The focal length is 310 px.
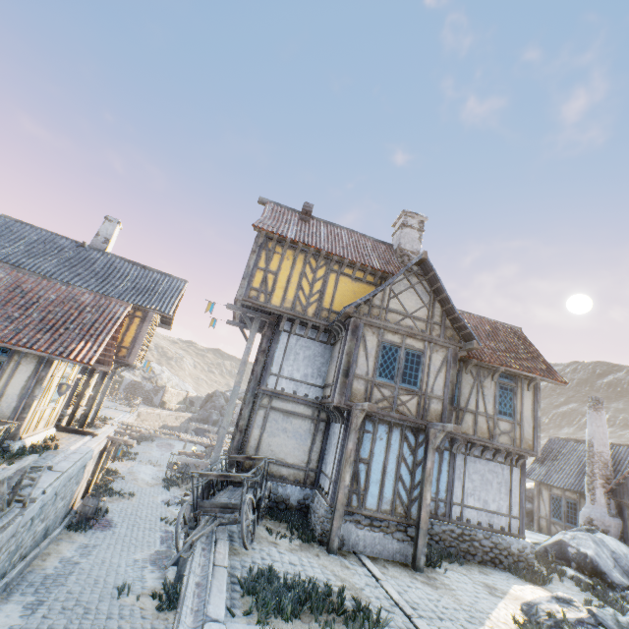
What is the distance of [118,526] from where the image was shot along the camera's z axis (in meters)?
14.7

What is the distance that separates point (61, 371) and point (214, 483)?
8.10 meters

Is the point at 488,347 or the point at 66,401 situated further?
the point at 66,401

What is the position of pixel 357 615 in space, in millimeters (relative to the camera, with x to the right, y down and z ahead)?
(788, 5552, 5797)

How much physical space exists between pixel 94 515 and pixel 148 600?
802 cm

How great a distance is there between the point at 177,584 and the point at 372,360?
895 centimetres

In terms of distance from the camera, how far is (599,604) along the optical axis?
9.30 metres

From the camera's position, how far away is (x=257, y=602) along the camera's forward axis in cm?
564

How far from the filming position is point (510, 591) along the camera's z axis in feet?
30.2

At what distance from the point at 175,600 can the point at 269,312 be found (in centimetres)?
898

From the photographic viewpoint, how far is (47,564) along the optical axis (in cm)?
961

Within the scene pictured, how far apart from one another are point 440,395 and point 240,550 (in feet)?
24.9

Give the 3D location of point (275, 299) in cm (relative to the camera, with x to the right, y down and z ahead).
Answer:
(-153, -60, 1241)

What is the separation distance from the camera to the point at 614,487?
15492 millimetres

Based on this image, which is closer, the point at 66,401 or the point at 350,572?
the point at 350,572

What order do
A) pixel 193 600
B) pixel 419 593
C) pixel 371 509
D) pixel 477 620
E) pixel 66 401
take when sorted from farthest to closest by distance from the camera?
pixel 66 401
pixel 371 509
pixel 419 593
pixel 477 620
pixel 193 600

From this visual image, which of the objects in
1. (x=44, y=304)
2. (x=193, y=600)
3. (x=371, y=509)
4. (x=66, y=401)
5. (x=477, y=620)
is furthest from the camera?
(x=66, y=401)

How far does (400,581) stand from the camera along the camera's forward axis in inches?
318

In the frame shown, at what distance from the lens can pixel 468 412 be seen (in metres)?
12.1

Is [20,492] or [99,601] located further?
[99,601]

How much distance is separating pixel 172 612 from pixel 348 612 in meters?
4.95

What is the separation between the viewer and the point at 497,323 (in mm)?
15758

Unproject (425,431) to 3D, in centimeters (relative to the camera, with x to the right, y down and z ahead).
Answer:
(375, 398, 1066)
